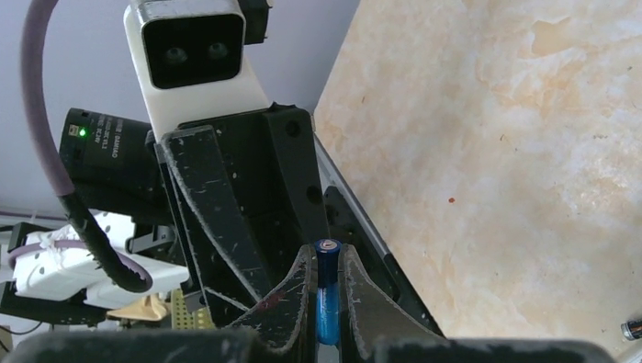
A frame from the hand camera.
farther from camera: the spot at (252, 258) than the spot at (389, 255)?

No.

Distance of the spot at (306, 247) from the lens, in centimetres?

Around 13.7 cm.

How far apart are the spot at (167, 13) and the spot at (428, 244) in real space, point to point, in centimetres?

Around 29.7 cm.

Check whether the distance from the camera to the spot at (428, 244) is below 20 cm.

No.

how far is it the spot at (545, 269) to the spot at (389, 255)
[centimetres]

Around 17.7 cm.

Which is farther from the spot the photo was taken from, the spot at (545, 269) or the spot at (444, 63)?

The spot at (444, 63).

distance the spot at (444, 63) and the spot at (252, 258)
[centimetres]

Around 31.1 cm.

